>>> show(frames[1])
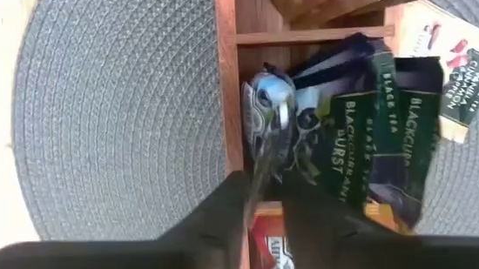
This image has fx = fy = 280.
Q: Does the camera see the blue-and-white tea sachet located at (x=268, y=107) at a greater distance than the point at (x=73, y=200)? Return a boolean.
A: False
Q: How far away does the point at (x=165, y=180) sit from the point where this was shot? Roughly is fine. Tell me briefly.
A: The point at (x=165, y=180) sits about 0.18 m away.
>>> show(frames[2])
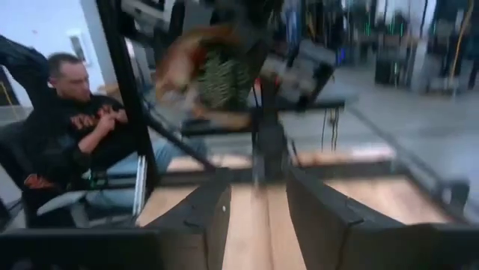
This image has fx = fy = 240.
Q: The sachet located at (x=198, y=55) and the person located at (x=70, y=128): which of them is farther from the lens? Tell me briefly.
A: The person is further.
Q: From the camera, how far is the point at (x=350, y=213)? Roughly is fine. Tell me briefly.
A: Looks like 0.07 m.
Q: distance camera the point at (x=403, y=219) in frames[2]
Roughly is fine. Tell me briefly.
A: Looks like 0.53 m.
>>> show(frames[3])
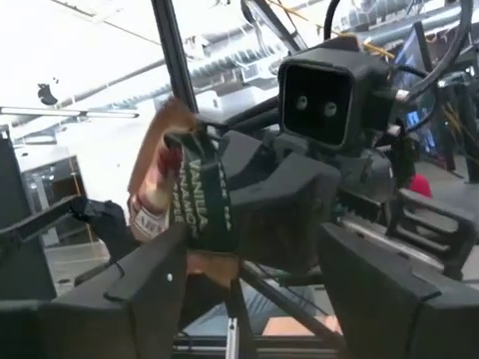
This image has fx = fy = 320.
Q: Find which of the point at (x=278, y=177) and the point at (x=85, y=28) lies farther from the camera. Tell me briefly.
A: The point at (x=85, y=28) sits farther back.
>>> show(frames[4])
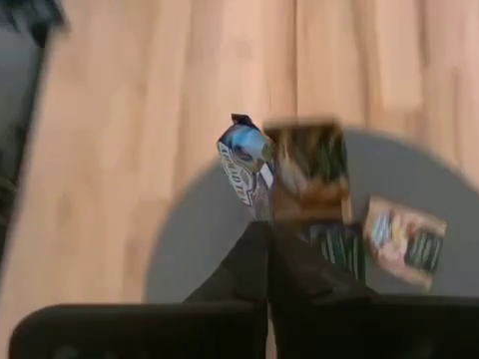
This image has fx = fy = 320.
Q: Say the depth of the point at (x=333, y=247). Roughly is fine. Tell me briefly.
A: 0.28 m from the camera.
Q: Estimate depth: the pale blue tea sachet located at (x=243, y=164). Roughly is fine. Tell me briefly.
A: About 0.14 m.
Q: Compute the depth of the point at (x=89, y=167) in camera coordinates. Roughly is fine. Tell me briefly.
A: Maybe 0.39 m.
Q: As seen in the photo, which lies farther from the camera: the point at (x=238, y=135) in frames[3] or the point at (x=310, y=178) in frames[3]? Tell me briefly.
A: Looks like the point at (x=238, y=135) in frames[3].
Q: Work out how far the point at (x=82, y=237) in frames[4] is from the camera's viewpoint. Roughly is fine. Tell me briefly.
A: Estimated at 0.37 m.
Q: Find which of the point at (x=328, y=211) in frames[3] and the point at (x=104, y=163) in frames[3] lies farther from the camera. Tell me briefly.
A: The point at (x=104, y=163) in frames[3] sits farther back.
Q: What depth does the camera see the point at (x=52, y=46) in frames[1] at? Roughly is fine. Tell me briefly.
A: It's 0.16 m away.
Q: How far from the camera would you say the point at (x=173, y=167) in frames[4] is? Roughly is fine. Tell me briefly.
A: The depth is 0.37 m.
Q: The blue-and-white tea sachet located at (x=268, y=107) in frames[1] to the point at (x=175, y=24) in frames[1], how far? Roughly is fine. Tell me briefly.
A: Around 0.08 m, point to point.
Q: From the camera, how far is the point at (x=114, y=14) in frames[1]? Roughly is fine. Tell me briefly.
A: Roughly 0.15 m.
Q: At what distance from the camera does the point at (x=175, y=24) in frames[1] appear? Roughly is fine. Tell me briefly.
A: Its depth is about 0.16 m.
